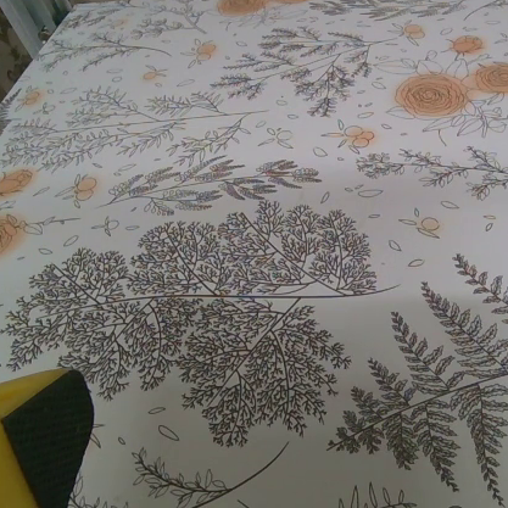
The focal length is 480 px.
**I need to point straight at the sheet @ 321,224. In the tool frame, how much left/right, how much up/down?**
0.003 metres to the right / 0.025 metres down

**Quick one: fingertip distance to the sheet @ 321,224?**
around 0.125 metres

